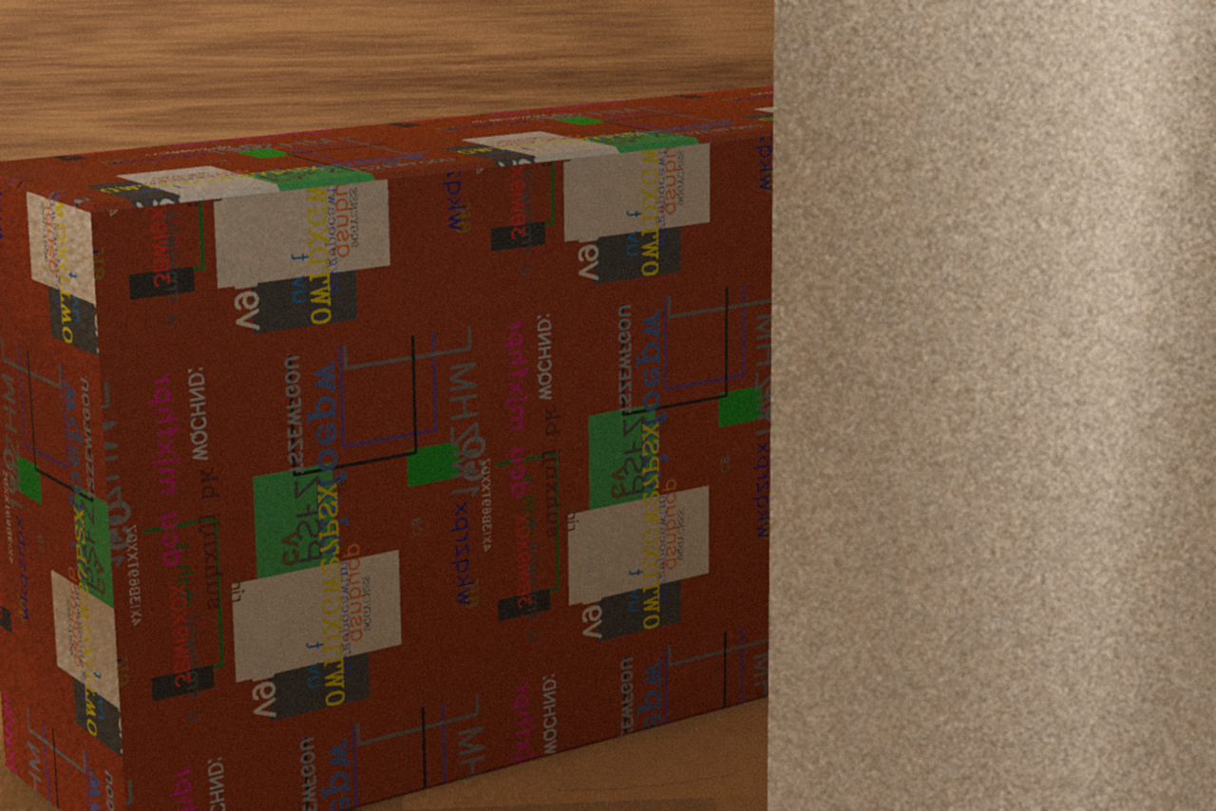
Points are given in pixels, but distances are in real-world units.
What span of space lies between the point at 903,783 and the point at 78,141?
0.488m

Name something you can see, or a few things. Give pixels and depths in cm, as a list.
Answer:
- box [382,450]: 32.8 cm

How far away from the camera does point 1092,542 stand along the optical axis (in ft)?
0.525

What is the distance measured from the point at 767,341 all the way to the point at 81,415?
0.103m

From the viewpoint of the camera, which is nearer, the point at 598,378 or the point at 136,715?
the point at 136,715

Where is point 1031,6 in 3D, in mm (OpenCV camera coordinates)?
(26, -25, 157)

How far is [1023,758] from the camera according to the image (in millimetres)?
168

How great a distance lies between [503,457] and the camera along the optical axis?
340 millimetres

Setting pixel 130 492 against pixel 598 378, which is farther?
pixel 598 378

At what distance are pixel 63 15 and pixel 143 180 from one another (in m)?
0.324

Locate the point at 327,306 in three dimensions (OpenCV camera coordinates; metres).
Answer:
(-0.036, -0.013, 0.319)

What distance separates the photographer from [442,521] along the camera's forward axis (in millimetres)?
336

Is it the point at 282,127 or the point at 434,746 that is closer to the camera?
the point at 434,746

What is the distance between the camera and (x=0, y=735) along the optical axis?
365 mm

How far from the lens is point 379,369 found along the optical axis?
32.6 centimetres

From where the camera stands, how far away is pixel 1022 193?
160mm

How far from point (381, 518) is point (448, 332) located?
1.02 inches

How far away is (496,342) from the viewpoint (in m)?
0.335
